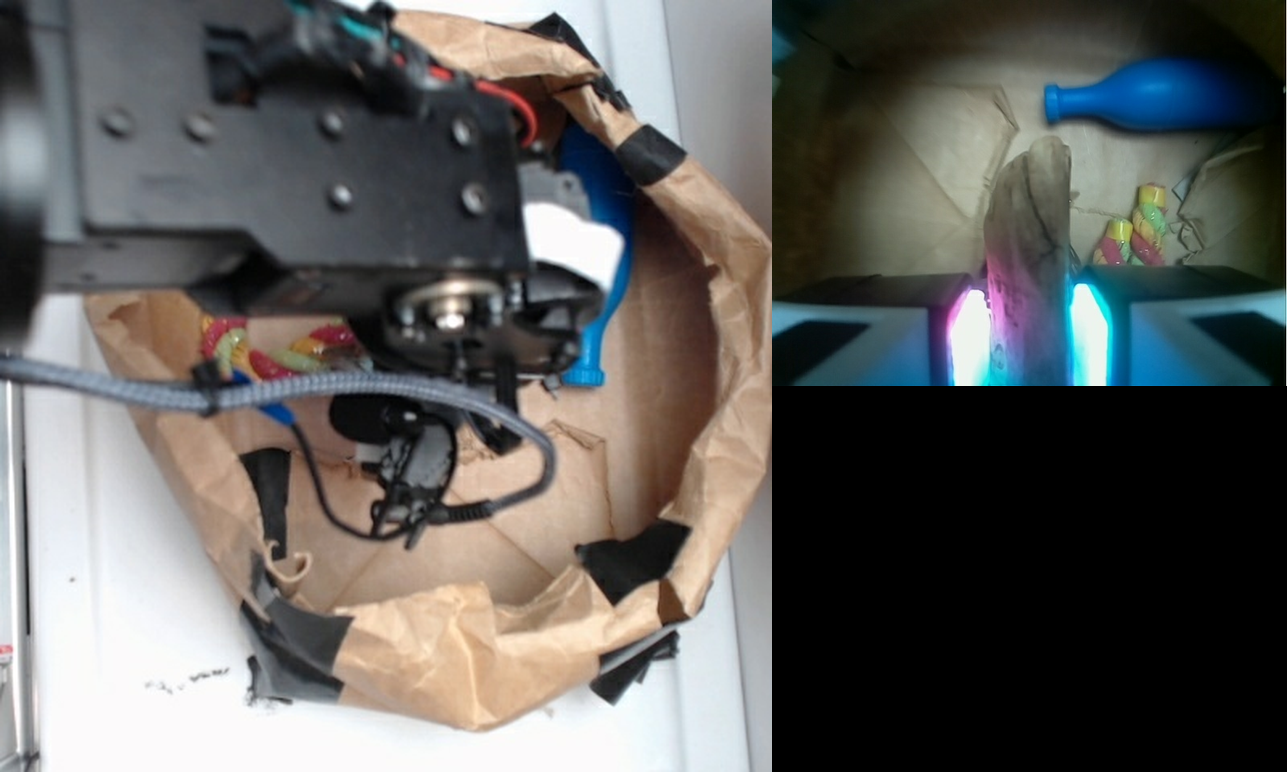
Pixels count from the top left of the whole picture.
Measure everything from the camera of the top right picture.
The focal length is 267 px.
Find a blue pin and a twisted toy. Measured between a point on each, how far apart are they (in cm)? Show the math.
Blue pin: pixel (1158, 94), depth ≈ 11.9 cm
Twisted toy: pixel (1135, 226), depth ≈ 13.8 cm
Gap in the image plane ≈ 6.4 cm
Depth gap = 13.8 − 11.9 = 1.9 cm
Total distance = √(gap in the image plane² + depth gap²) = √(6.4² + 1.9²) = 6.7 cm
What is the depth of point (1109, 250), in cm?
13.8
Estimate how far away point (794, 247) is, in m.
0.137
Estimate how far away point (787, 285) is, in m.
0.134
